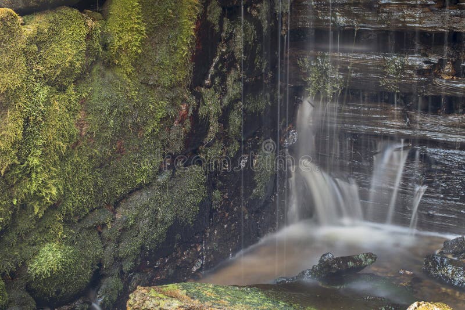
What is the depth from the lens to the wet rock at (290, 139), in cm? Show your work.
Opposite edges: (290, 129), (290, 147)
Physical size across the view ≈ 28.8 cm
Apparent size = 147 − 129 = 18 px
Focal length ≈ 460 px
Depth = focal length × physical size ÷ apparent size = 460 × 28.8 ÷ 18 = 736.0 cm
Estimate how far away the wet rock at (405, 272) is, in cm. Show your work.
Opposite edges: (398, 271), (413, 273)
Physical size across the view ≈ 19.6 cm
Apparent size = √((413 − 398)² + (273 − 271)²) = 15 px
Depth = focal length × physical size ÷ apparent size = 460 × 19.6 ÷ 15 = 601.1 cm
